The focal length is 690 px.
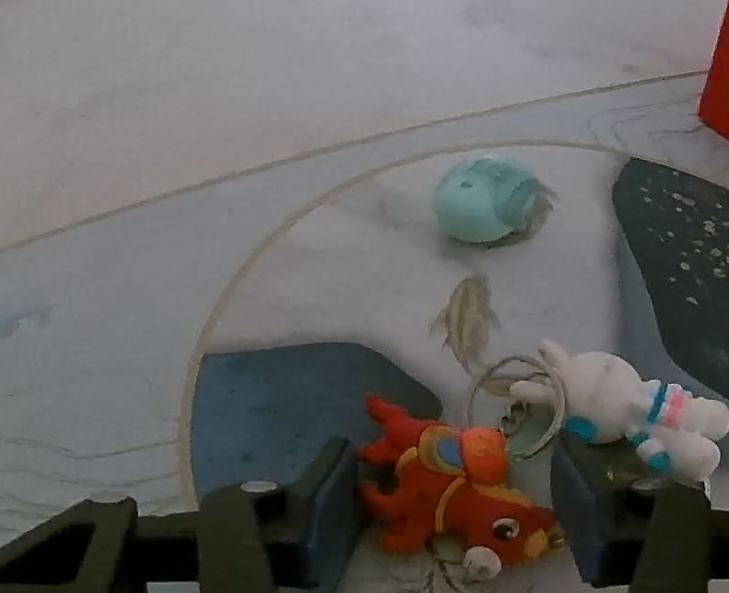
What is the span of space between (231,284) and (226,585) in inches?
5.68

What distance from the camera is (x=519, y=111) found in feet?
0.939

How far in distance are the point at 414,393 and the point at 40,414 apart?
10.6 cm

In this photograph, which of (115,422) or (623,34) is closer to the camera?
(115,422)

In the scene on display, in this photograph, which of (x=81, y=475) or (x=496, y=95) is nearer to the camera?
(x=81, y=475)

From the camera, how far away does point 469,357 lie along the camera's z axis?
0.192 m

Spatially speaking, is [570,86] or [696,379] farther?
[570,86]

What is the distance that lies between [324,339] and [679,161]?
0.171 metres

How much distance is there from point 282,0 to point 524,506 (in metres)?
0.337

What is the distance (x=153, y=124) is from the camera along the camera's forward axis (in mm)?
284

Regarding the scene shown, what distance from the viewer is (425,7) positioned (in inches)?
14.68

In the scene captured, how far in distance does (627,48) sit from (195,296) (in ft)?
0.891

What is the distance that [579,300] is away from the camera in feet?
0.675

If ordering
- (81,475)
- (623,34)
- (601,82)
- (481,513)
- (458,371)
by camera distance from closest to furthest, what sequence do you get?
(481,513)
(81,475)
(458,371)
(601,82)
(623,34)

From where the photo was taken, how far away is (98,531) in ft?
0.289

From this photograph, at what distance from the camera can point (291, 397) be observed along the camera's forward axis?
0.181 metres

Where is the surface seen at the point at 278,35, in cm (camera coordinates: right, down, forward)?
(-4.9, -13.8, 34.6)

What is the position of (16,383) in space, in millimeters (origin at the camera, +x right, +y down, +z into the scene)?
(-105, 25, 186)

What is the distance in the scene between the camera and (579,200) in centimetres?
24.2

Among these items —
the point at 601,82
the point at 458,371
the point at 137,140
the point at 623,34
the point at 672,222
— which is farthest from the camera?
the point at 623,34

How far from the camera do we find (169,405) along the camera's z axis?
181mm

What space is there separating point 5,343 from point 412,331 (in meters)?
0.128

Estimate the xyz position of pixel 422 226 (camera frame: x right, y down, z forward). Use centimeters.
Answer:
(2.0, -2.4, 23.3)
